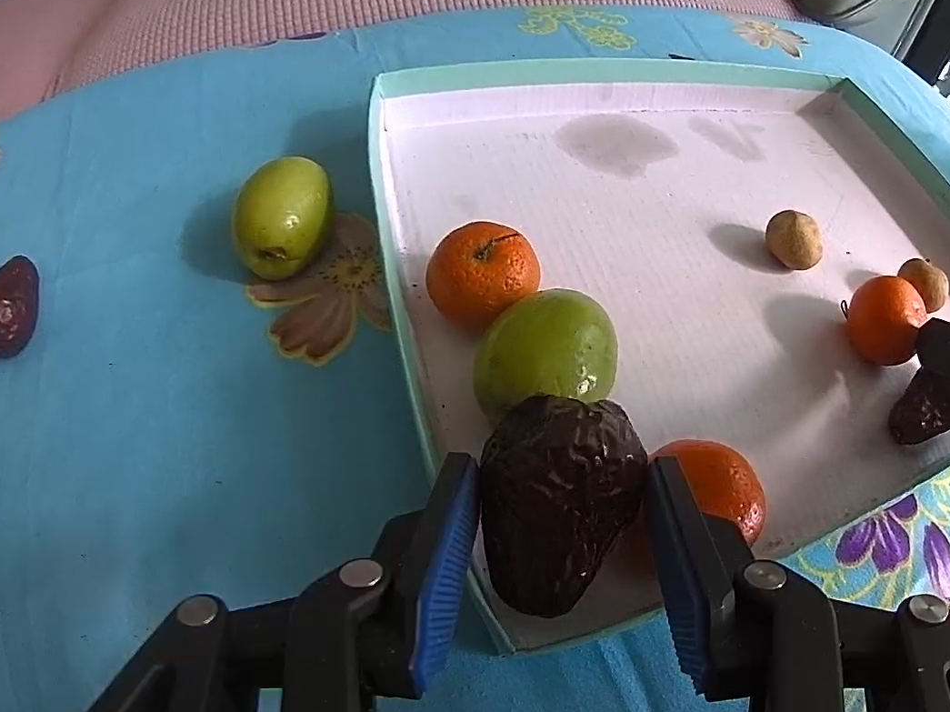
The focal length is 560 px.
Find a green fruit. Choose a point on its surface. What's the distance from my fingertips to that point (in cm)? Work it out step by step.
Where the fingertips would meet: pixel (554, 468), depth: about 13.1 cm
Green fruit: pixel (546, 355), depth: about 14.5 cm
Forward = object depth - fingertip depth = 14.5 - 13.1 = 1.4 cm
Right of the fingertips: about -0.2 cm
Down from the fingertips: about -2.6 cm
Distance = sqrt(forward^2 + right^2 + down^2) = sqrt(1.4^2 + (-0.2)^2 + (-2.6)^2) = 3.0 cm
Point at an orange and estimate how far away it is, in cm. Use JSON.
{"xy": [715, 486], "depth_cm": 13.2}
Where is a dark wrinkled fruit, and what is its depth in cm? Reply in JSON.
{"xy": [560, 500], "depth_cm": 11.2}
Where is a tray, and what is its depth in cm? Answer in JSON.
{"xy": [788, 135], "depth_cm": 29.7}
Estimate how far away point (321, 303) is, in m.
0.19
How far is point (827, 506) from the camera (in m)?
0.17
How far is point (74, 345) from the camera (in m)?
0.16
